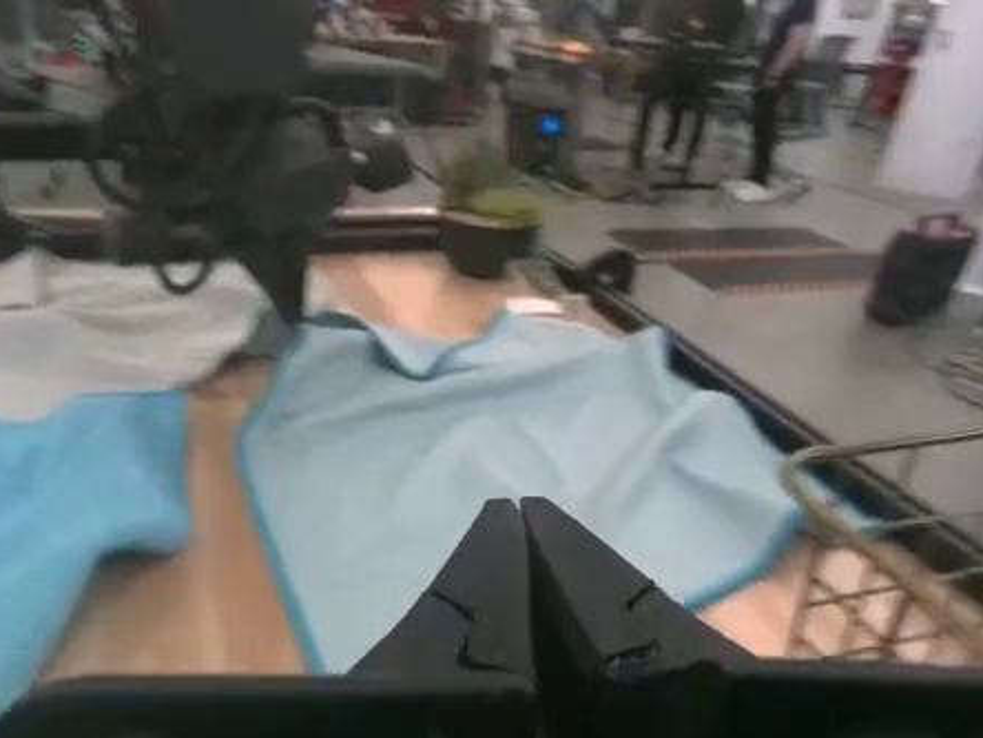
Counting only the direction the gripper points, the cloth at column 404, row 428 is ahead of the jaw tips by 317 millimetres.
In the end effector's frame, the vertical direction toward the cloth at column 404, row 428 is down.
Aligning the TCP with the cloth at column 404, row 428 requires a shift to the left.
